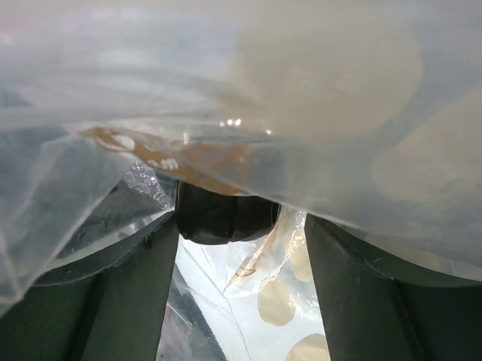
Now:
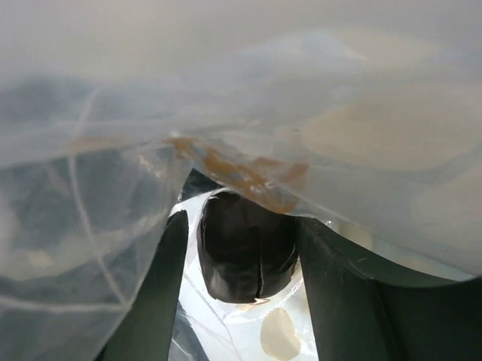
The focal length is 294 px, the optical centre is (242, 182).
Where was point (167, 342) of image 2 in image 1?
on the gripper
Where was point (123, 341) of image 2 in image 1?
on the gripper
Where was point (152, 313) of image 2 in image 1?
on the gripper
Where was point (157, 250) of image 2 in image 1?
on the gripper
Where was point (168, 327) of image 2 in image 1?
on the gripper
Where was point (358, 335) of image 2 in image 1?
on the gripper
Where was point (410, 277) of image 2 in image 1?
on the gripper
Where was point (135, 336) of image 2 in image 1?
on the gripper
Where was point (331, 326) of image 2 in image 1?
on the gripper
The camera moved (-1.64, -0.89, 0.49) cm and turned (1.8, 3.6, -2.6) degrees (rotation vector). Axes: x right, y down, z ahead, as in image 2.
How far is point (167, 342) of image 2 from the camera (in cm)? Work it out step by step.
Match in image 1: it moves with the camera, so can't triangulate
Depth by eye ≈ 10.9 cm
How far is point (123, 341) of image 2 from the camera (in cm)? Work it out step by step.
Match in image 1: it moves with the camera, so can't triangulate
Depth by eye ≈ 7.1 cm
